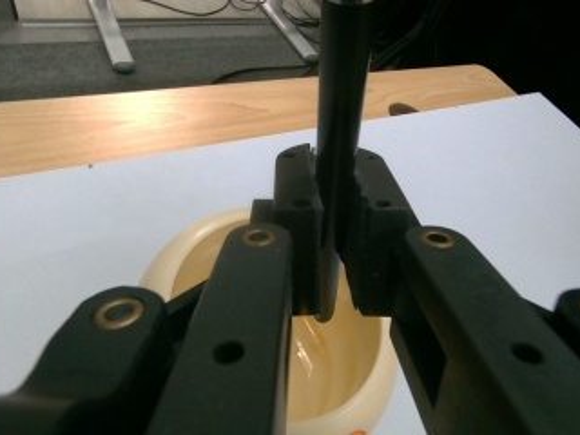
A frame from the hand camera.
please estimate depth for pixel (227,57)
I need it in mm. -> 1545 mm
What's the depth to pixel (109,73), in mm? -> 1305 mm
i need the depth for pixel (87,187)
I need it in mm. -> 263 mm
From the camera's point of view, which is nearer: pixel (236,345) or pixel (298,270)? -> Pixel (236,345)
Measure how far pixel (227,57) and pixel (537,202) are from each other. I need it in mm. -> 1394 mm
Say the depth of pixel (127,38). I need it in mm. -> 1441 mm
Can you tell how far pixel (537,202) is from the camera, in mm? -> 395 mm
